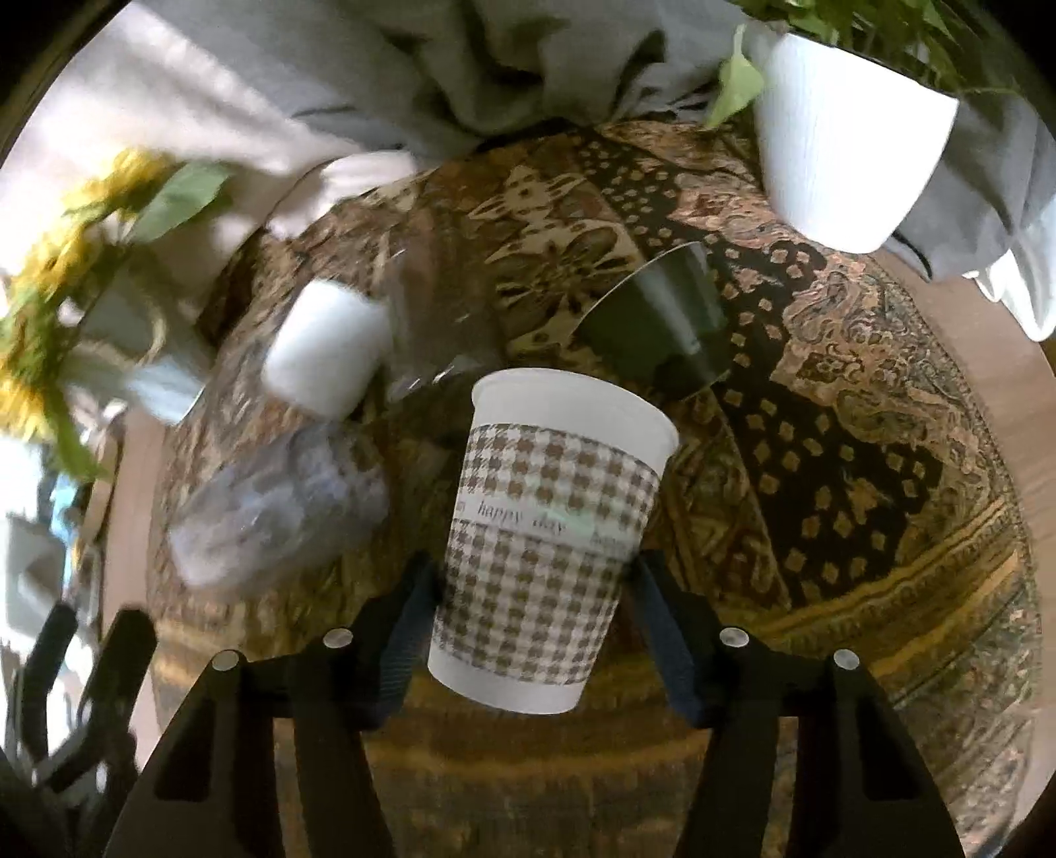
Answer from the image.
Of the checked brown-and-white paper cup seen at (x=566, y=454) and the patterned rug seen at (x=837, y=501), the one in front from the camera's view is the checked brown-and-white paper cup.
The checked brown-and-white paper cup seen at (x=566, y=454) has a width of 5.0 cm.
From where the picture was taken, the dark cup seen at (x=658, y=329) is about 15.0 cm away.
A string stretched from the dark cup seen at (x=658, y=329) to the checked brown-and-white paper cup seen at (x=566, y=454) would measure 8.1 cm.
